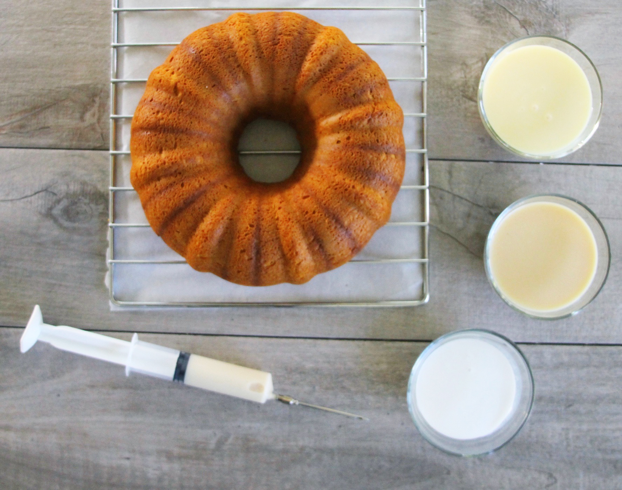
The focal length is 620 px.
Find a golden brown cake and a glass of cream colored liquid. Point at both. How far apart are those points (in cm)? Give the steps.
Golden brown cake: at (216, 123), depth ≈ 47.1 cm
Glass of cream colored liquid: at (540, 97), depth ≈ 50.8 cm
Difference across the image ≈ 26.1 cm
Depth difference = 50.8 − 47.1 = 3.7 cm
Total distance = √(difference across the image² + depth difference²) = √(26.1² + 3.7²) = 26.4 cm
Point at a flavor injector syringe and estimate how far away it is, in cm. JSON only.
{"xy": [161, 362], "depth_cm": 50.1}
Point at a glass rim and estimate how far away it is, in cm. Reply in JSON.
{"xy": [462, 333], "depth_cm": 49.7}
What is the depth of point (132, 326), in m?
0.525
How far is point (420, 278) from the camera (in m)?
0.525
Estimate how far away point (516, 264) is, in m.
0.503
